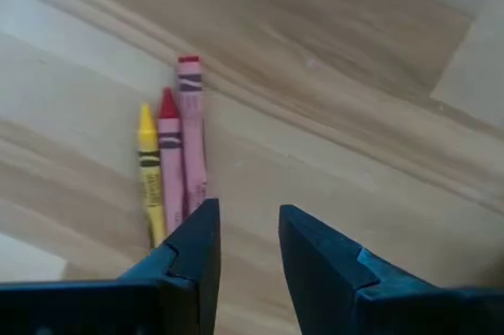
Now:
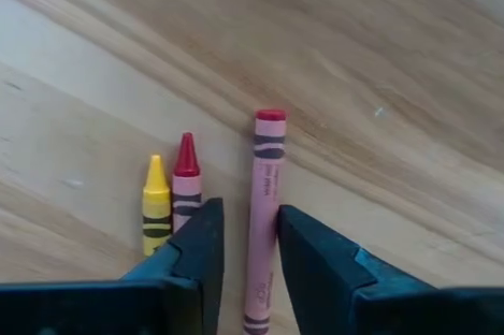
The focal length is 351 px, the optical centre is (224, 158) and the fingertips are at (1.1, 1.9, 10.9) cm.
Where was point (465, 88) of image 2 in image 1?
[377, 39]
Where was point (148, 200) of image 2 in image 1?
[141, 138]
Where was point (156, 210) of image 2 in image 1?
[147, 146]
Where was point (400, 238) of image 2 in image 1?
[339, 163]
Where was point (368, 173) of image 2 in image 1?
[306, 110]
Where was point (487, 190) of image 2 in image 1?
[406, 120]
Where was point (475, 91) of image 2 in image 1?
[385, 41]
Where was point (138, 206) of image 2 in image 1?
[133, 144]
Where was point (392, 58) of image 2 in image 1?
[316, 21]
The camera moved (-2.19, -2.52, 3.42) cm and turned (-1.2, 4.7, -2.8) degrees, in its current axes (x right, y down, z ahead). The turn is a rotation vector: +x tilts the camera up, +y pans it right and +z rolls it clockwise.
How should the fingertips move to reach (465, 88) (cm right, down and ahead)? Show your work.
In image 1: (377, 39)
Lens distortion: small
Corrected for the turn = (377, 39) rotated by (1.2, -4.7, 2.8) degrees = (350, 41)
Disparity in x = 350 - 465 = -115 px
Pixels from centre = 350 - 224 = 126 px
Depth = (focal length * move right - pixels from centre * move ahead) / disparity = (351 * (-2.19) - 126 * 3.42) / (-115) = (-768.69 - 430.92) / (-115) = -1199.61 / (-115) = 10.4 cm
Right of the camera ≈ 7.3 cm
Down from the camera ≈ -2.1 cm
Offset = (right, down, depth) - fingertips = (7.3, -2.1, 10.4) - (1.1, 1.9, 10.9) = (6.2, -4.0, -0.5) cm
If I closed now, would that point be between the fingertips? no
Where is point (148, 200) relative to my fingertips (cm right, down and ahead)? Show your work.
In image 1: (141, 138)
Lens distortion: small
Corrected for the turn = (141, 138) rotated by (1.2, -4.7, 2.8) degrees = (111, 125)
Disparity in y = 125 - 200 = -75 px
Pixels from centre = 125 - 158 = -33 px
Depth = (focal length * move down - pixels from centre * move ahead) / disparity = (351 * (-2.52) - (-33) * 3.42) / (-75) = (-884.52 - (-112.86)) / (-75) = -771.66 / (-75) = 10.3 cm
Right of the camera = (x - centre x) * depth / focal length = (148 - 224) * 10.3 / 351 = -2.2 cm
Down from the camera = (y - centre y) * depth / focal length = (200 - 158) * 10.3 / 351 = 1.2 cm
Offset = (right, down, depth) - fingertips = (-2.2, 1.2, 10.3) - (1.1, 1.9, 10.9) = (-3.3, -0.7, -0.6) cm
If I closed now, would that point be between the fingertips? maybe
